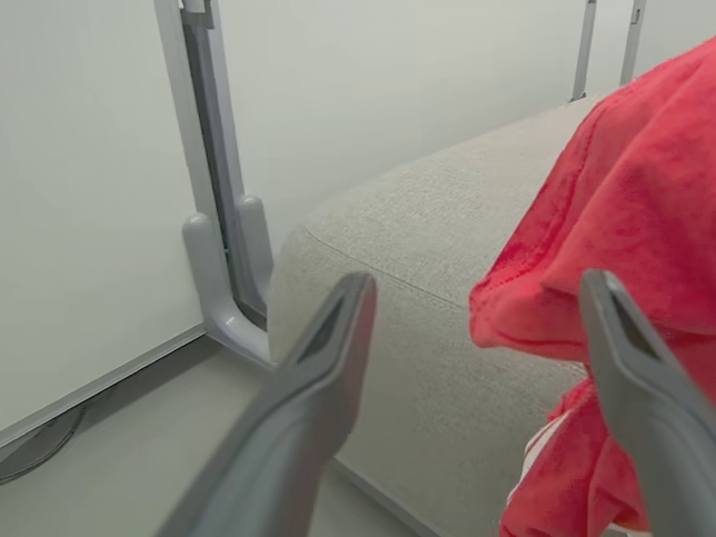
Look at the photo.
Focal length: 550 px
Which is closer to the camera if you compare the spot at (x=715, y=270) and the spot at (x=690, y=421)?
=> The spot at (x=690, y=421).
Give me the depth of the spot at (x=56, y=473).
=> 0.746 m.
Is the gap between the camera and the spot at (x=37, y=395) smaller than 1.3 m? Write 1 for yes and 0 for no.
=> 1
